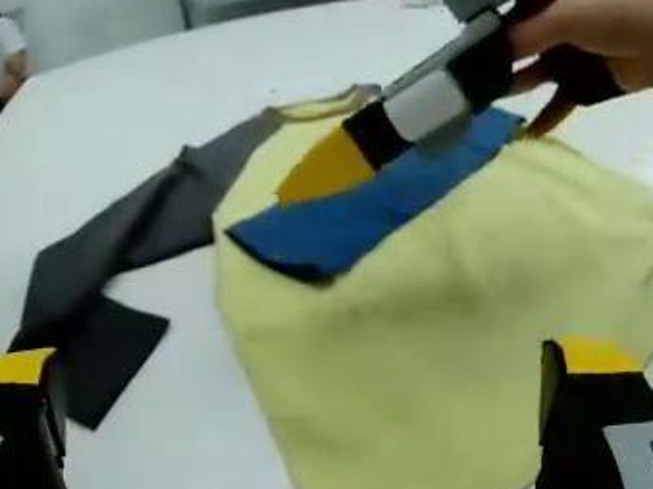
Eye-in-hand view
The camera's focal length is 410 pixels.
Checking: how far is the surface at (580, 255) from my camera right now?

25.5cm

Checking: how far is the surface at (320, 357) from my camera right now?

22.2cm

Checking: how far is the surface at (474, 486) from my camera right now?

15.9cm

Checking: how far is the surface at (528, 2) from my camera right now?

15.7cm

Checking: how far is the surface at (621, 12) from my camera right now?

12.7cm

